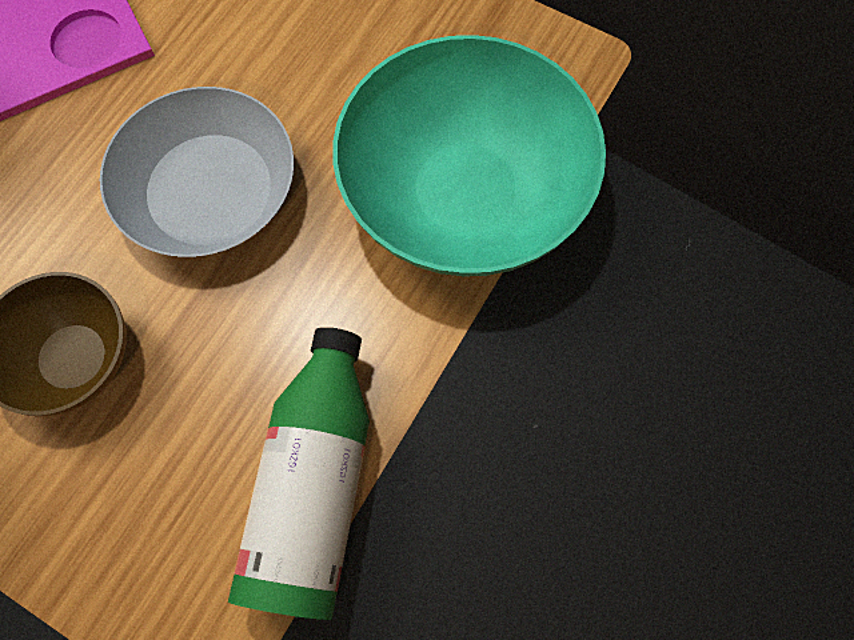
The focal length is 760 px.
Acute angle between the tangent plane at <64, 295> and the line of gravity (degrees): 36 degrees
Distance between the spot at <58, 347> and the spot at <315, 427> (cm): 20cm
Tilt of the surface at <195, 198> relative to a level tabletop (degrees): 0 degrees
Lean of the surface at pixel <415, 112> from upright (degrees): 47 degrees
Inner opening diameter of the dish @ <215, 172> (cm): 13cm
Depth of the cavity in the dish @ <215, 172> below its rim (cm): 3cm
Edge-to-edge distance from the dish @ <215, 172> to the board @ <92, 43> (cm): 7cm
